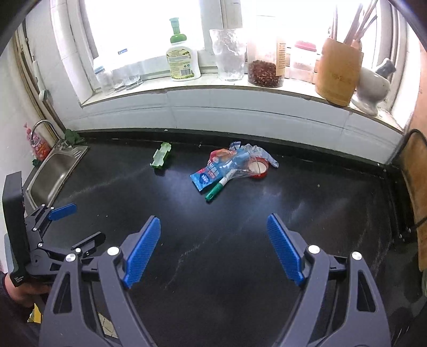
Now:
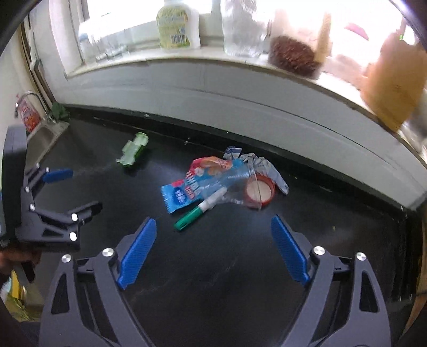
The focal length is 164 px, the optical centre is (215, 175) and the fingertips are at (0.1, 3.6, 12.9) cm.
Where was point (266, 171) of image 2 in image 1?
[260, 154]
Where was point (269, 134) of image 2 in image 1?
[257, 129]
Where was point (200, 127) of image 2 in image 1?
[209, 133]
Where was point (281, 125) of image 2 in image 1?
[264, 121]
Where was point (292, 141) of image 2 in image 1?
[274, 131]
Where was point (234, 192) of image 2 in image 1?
[241, 170]
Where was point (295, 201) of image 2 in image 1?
[284, 172]
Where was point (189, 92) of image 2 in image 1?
[197, 109]
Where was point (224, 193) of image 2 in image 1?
[235, 172]
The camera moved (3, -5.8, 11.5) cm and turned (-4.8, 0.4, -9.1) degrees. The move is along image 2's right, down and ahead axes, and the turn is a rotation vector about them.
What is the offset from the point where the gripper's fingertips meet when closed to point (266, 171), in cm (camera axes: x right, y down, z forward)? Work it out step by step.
Match in image 1: (260, 154)
Lens distortion: small
Corrected for the turn = (260, 154) rotated by (4.8, -0.4, 9.1) degrees = (263, 147)
Parallax in y = 147 - 171 = -24 px
Pixels from centre = 147 - 175 = -28 px
Depth = (focal length * move down - pixels from centre * move ahead) / parallax = (164 * (-5.8) - (-28) * 11.5) / (-24) = (-951.2 - (-322)) / (-24) = -629.2 / (-24) = 26.2 cm
Right of the camera: about 8.5 cm
Down from the camera: about -0.6 cm
From the fingertips = (right, down, depth) - fingertips = (8.5, -0.6, 26.2) - (0.1, 3.6, 12.9) = (8.4, -4.2, 13.3) cm
Between the fingers? no
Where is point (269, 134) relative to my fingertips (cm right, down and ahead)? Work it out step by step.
Match in image 1: (257, 129)
Lens distortion: small
Corrected for the turn = (257, 129) rotated by (4.8, -0.4, 9.1) degrees = (265, 121)
Parallax in y = 121 - 134 = -13 px
Pixels from centre = 121 - 175 = -54 px
Depth = (focal length * move down - pixels from centre * move ahead) / parallax = (164 * (-5.8) - (-54) * 11.5) / (-13) = (-951.2 - (-621)) / (-13) = -330.2 / (-13) = 25.4 cm
Right of the camera: about 8.9 cm
Down from the camera: about -6.7 cm
From the fingertips = (right, down, depth) - fingertips = (8.9, -6.7, 25.4) - (0.1, 3.6, 12.9) = (8.8, -10.3, 12.5) cm
Between the fingers? no
